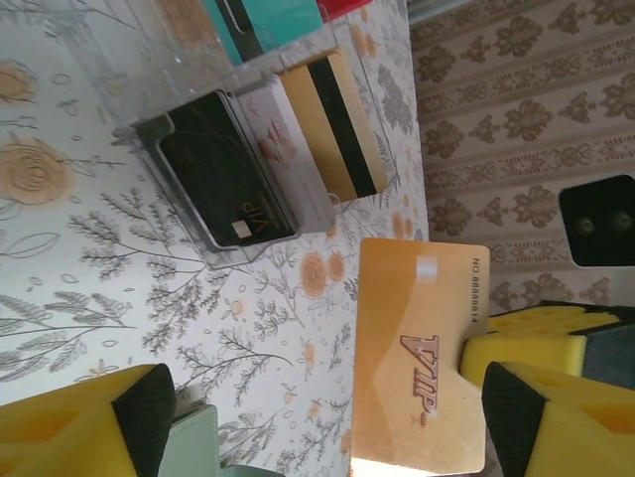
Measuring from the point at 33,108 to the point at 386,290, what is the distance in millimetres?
172

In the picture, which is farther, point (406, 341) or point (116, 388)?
point (406, 341)

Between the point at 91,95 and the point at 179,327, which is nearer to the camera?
the point at 91,95

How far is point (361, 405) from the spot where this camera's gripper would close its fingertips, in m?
0.05

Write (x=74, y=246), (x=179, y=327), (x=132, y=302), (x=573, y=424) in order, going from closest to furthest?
(x=573, y=424)
(x=74, y=246)
(x=132, y=302)
(x=179, y=327)

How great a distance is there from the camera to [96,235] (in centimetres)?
18.8

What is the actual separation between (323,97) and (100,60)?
0.12m

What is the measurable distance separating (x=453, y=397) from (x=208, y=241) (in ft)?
0.55

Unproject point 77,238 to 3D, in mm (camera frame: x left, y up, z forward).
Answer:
(114, 1, 180)

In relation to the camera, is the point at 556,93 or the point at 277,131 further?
the point at 556,93

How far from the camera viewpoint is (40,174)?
169 millimetres

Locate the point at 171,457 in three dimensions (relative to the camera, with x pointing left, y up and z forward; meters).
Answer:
(0.077, -0.111, 0.196)

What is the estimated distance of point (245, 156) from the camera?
205 mm

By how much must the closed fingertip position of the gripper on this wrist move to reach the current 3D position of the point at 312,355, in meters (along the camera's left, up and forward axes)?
(0.009, -0.065, 0.236)

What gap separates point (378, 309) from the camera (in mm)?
139

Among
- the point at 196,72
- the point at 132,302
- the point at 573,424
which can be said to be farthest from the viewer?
the point at 196,72

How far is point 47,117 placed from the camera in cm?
17.4

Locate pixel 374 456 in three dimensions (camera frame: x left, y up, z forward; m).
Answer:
(-0.019, -0.077, 0.136)

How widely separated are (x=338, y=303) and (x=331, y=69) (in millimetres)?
226

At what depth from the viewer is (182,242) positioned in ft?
0.75

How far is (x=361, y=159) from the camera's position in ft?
0.77

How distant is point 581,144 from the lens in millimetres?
580

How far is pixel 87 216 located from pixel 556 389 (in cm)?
19.7

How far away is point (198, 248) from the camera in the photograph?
0.24 m

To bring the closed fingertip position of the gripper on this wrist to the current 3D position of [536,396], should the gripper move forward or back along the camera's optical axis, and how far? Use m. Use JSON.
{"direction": "back", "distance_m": 0.022}

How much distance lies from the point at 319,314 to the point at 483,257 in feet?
0.71

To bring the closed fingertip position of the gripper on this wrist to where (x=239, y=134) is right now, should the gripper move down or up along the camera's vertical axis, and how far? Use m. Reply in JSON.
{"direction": "up", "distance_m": 0.088}
